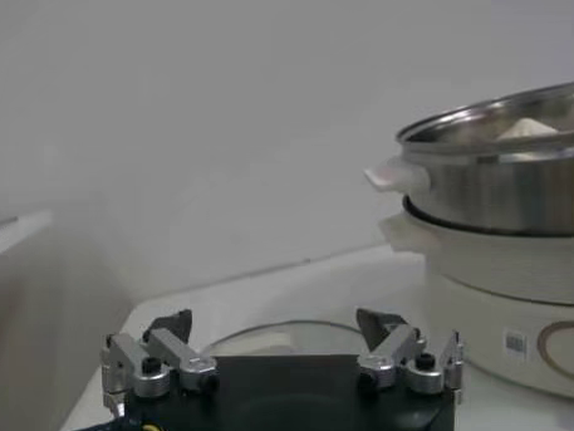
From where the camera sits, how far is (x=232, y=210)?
723 mm

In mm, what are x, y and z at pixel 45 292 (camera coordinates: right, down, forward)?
(-455, 144, 739)

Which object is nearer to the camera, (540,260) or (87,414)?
(540,260)

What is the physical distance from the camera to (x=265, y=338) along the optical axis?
0.529 metres

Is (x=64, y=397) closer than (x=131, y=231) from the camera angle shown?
No

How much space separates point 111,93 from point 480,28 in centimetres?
59.2

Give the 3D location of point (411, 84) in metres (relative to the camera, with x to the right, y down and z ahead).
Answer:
(0.197, -0.209, 0.685)

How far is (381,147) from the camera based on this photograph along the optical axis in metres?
0.710

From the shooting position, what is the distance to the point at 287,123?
68.9 centimetres

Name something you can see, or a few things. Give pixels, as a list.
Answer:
- cover (263,341)

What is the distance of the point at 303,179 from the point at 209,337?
1.001 ft

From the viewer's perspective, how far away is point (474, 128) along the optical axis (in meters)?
0.510

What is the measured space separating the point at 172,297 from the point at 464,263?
1.746 ft

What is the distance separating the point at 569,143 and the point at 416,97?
43.3cm

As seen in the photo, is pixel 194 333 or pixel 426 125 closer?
pixel 426 125

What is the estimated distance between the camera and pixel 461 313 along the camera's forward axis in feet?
1.250

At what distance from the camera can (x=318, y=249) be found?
29.62 inches

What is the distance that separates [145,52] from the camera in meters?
0.645
